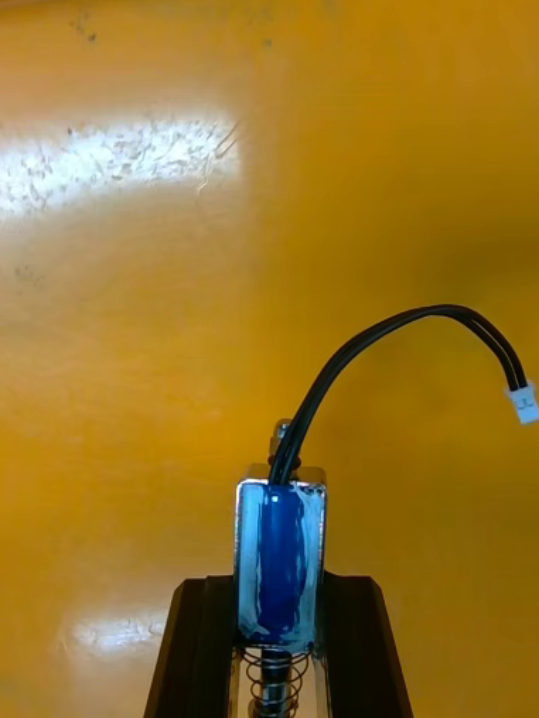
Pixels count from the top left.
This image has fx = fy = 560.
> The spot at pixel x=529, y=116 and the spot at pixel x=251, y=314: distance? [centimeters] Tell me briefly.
Just about 7.6 centimetres.
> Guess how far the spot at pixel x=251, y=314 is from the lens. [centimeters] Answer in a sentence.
I'd say 13.1 centimetres.
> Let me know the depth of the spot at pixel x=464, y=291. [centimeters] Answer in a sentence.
It's roughly 12.8 centimetres from the lens.
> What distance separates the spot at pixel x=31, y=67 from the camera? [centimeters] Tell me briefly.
Around 12.0 centimetres.
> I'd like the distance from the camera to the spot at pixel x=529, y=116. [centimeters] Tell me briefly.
11.8 centimetres, roughly.
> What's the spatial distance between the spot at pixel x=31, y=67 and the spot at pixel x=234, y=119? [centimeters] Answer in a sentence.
The distance is about 4.6 centimetres.
